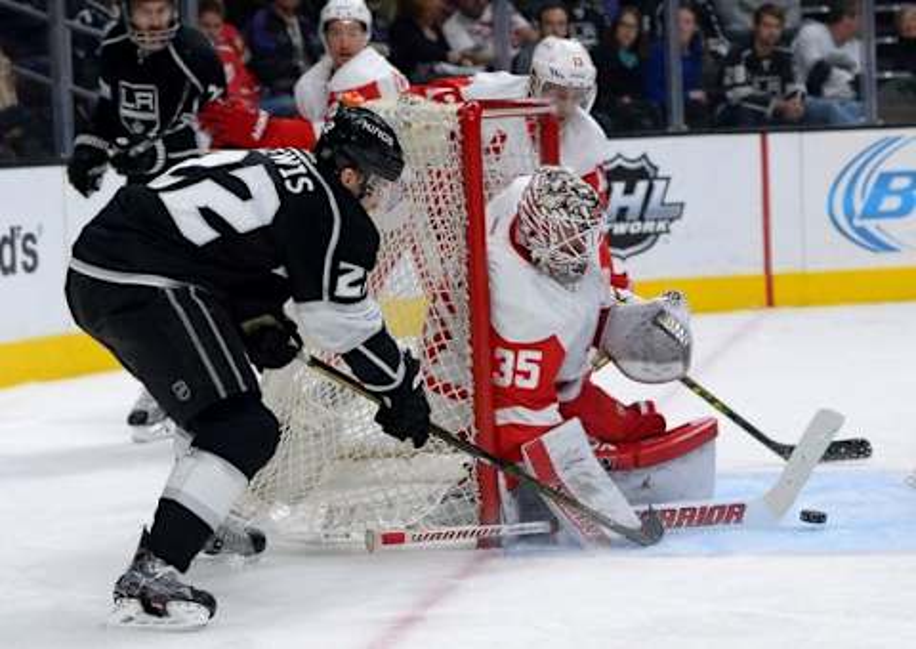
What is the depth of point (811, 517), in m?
8.31
